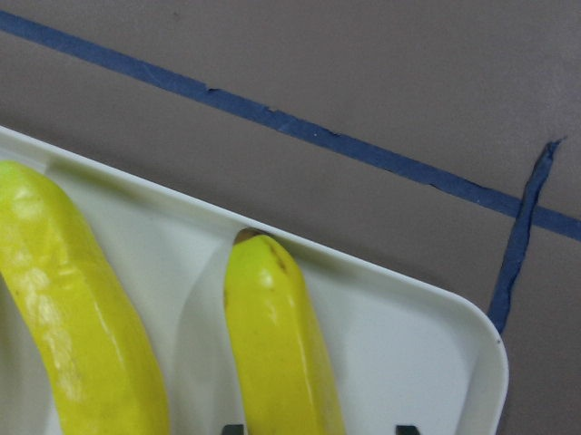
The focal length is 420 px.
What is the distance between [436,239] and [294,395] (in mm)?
98

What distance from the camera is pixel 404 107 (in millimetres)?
207

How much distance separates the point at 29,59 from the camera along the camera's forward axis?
20.4 centimetres

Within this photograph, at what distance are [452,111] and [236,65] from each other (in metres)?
0.108

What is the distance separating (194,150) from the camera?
0.658 feet

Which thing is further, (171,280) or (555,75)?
(555,75)

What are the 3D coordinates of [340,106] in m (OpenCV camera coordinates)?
(0.024, -0.055, 0.206)

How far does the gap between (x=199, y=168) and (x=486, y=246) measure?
0.140 m

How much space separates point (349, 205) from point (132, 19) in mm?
141

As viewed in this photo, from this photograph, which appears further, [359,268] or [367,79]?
[367,79]

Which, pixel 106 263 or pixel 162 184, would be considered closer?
pixel 106 263

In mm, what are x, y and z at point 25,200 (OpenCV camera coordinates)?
(-103, -8, 164)

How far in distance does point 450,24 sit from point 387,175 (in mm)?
86

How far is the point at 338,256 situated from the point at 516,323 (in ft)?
0.293

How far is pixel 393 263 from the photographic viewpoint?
0.645 feet

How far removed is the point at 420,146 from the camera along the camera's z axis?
204 millimetres

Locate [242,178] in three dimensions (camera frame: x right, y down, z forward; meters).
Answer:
(-0.023, -0.019, 0.199)

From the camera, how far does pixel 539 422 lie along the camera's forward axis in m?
0.189

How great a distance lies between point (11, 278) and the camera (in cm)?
15.9

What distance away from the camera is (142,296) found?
0.620 feet

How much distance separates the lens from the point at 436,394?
0.610 ft
